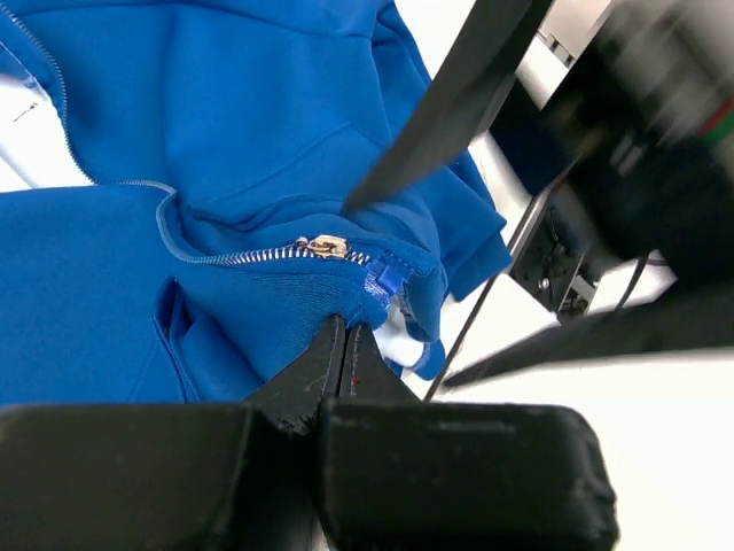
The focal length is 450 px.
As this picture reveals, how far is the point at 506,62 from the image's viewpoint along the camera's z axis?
15.4 centimetres

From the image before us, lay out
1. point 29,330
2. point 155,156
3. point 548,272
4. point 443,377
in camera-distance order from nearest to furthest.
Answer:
point 29,330
point 155,156
point 443,377
point 548,272

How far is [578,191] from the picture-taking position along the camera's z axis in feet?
0.609

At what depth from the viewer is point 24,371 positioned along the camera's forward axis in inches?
10.99

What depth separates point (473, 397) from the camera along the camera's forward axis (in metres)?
0.445

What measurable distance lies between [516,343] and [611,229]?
0.061m

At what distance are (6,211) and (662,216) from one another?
0.367 metres

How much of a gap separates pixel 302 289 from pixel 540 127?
11.7 cm

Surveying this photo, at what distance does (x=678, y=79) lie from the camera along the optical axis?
0.129m

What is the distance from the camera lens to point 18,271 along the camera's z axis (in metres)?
0.292

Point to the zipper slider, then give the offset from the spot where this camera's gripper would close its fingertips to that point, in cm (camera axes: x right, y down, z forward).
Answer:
(325, 245), offset (-0.8, -2.8, 0.1)

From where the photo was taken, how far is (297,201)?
0.335m

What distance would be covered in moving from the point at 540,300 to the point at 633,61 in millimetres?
384

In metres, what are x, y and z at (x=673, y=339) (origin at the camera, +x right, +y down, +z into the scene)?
(0.092, 0.018, 0.134)

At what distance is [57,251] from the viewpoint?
0.300 meters

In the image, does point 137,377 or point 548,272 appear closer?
point 137,377

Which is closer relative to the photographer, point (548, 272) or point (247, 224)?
point (247, 224)

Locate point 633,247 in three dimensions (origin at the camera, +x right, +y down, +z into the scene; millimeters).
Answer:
(102, -12, 171)
